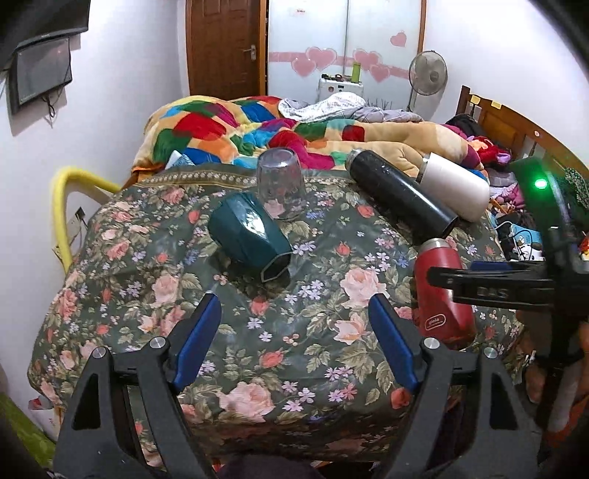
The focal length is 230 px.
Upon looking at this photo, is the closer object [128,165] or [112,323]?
[112,323]

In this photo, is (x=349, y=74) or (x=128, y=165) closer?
(x=128, y=165)

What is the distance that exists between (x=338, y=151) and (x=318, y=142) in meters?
0.09

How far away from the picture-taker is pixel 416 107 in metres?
1.76

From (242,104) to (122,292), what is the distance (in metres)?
0.92

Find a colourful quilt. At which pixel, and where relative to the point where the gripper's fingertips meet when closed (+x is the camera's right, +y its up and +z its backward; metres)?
(236,129), offset (-0.207, 0.415, -0.585)

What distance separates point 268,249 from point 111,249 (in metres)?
0.30

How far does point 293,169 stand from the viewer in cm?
28.5

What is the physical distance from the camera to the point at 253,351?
191 mm

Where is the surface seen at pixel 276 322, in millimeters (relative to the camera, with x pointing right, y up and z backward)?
(-19, -85, -215)

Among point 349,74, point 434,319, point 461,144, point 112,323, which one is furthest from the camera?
point 349,74

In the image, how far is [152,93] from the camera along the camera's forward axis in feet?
4.67

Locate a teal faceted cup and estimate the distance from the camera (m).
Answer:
[250, 236], 0.218 m

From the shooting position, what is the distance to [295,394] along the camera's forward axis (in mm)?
165

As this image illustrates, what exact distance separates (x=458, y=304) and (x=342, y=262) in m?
0.14

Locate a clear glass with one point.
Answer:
(280, 182)

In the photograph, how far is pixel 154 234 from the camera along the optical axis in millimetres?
313

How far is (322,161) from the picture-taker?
24.07 inches

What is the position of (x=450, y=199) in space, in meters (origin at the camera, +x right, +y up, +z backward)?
(0.256, 0.062, -0.306)

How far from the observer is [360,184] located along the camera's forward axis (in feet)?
1.16

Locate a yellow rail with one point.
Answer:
[59,207]
